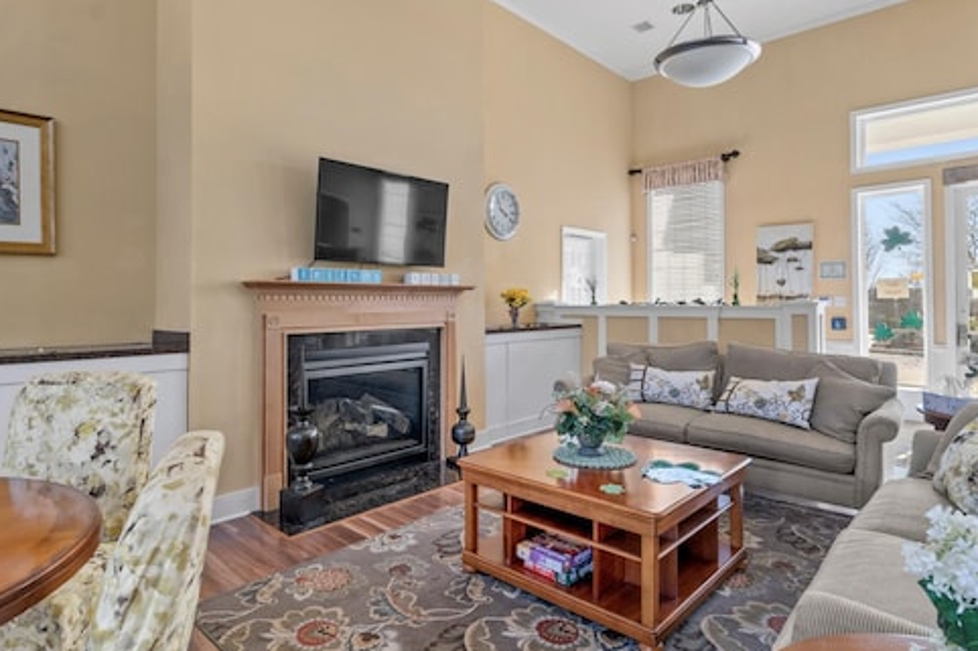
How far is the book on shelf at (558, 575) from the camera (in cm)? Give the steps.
Edges: (523, 566), (592, 568)
True size ≈ 28.5 cm
Size in the image = sqrt((592 - 523)^2 + (568 - 566)^2) = 69 px
Focal length ≈ 560 px
Distance = focal length * true size / size in the image = 560 * 28.5 / 69 = 231.3 cm
